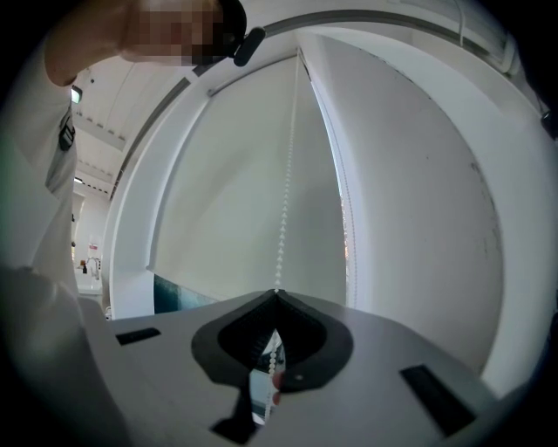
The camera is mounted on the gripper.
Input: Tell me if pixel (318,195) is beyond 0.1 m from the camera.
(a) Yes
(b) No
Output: (a)
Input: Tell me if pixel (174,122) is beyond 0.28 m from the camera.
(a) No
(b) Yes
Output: (b)
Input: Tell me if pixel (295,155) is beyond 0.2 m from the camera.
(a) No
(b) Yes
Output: (b)
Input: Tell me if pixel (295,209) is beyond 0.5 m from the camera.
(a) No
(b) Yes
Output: (a)
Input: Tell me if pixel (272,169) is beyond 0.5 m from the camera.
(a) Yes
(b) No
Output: (b)
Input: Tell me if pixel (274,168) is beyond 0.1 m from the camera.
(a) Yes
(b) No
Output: (a)
